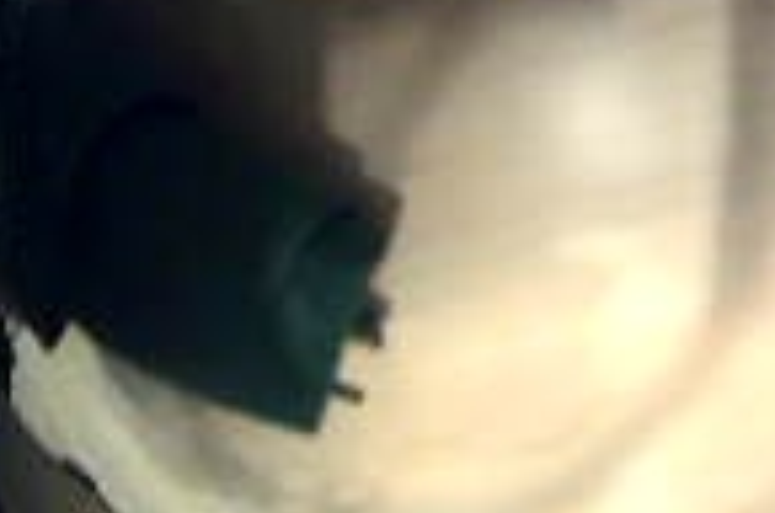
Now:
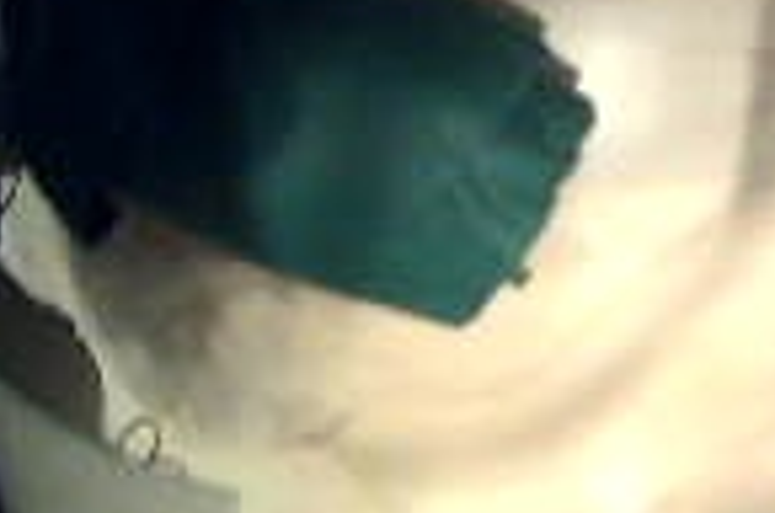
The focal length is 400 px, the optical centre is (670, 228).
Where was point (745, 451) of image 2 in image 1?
[772, 472]
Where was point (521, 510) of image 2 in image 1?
out of view
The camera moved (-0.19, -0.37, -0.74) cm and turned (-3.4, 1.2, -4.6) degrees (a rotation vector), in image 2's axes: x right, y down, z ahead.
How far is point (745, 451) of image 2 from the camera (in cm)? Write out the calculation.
Same point in image 1: (772, 472)
Lens distortion: too large to triangulate
Depth ≈ 11.5 cm
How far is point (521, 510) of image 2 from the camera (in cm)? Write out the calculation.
Same point in image 1: out of view, so can't triangulate
Depth ≈ 10.7 cm
